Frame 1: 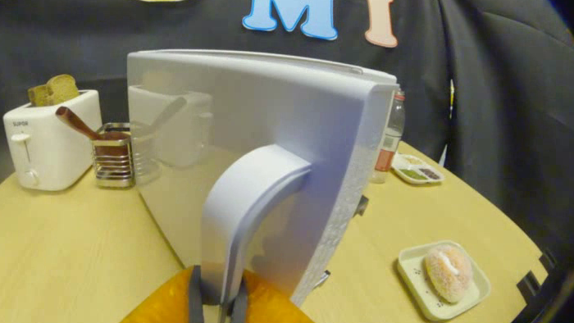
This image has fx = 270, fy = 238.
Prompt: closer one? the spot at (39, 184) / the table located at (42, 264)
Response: The table located at (42, 264) is nearer.

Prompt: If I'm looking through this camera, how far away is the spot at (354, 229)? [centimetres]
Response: 41.5 cm or so.

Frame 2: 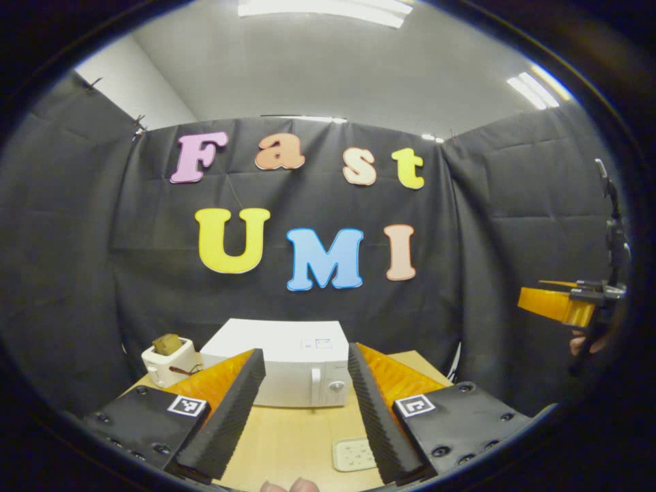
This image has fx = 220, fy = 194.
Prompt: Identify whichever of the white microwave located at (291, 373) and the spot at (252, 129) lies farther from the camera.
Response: The spot at (252, 129).

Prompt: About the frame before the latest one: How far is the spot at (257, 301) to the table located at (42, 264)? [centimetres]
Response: They're about 29.8 cm apart.

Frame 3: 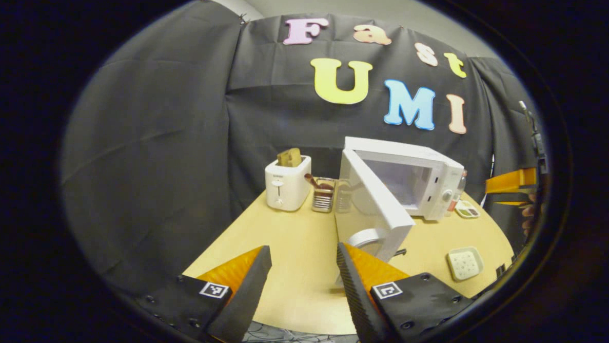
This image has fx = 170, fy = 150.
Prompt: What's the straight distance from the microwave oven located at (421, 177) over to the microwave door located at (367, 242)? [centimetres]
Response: 49.5 cm

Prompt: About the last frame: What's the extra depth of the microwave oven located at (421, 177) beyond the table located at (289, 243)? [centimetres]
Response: Around 9.1 cm deeper.

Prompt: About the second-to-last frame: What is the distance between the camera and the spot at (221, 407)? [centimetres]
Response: Estimated at 5.9 cm.

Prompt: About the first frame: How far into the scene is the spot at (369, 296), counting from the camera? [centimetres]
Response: I'd estimate 28.1 cm.

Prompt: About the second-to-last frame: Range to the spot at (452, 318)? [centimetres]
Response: Its depth is about 109.6 cm.

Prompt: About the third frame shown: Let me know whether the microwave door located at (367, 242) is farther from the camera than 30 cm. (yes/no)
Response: No.

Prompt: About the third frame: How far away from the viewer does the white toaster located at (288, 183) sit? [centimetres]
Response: About 52.3 cm from the camera.

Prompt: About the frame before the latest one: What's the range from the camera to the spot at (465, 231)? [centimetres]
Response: The depth is 104.2 cm.

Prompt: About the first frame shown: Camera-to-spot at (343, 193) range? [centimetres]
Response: Close to 10.2 cm.

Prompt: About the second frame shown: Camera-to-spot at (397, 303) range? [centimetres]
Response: Roughly 111.0 cm from the viewpoint.

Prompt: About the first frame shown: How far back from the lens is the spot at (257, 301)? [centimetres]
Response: About 10.3 cm from the camera.

